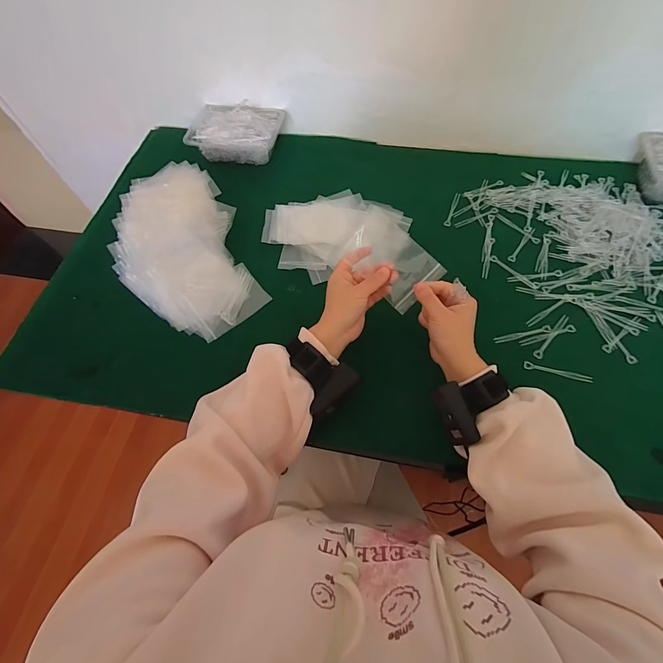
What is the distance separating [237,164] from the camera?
68.9 cm

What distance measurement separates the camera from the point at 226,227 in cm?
58.1

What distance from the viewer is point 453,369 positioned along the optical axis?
41.8 centimetres

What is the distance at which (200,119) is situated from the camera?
68.9cm

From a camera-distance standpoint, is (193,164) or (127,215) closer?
(127,215)

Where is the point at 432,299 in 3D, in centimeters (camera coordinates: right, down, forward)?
(12.5, -3.9, 42.7)

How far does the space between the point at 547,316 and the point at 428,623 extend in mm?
432

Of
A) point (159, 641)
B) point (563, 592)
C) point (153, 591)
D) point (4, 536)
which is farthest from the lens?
point (4, 536)

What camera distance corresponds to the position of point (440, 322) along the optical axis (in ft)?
1.383

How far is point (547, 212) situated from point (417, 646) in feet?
2.099

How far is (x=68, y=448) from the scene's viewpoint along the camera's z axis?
1156 mm

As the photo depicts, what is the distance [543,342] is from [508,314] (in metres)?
0.061

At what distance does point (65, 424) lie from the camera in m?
1.192

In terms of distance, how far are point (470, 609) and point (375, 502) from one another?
367mm

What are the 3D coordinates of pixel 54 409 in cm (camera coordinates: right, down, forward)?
(-99.5, 28.1, 123.1)

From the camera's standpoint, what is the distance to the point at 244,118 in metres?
0.659

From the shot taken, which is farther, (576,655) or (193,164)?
(193,164)

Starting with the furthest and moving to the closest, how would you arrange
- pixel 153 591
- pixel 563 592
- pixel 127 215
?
pixel 127 215, pixel 563 592, pixel 153 591

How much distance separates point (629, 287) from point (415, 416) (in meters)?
0.379

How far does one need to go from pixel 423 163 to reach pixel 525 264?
28.2cm

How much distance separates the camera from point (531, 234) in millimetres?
574

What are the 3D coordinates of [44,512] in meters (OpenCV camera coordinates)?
(-0.903, 0.569, 1.077)
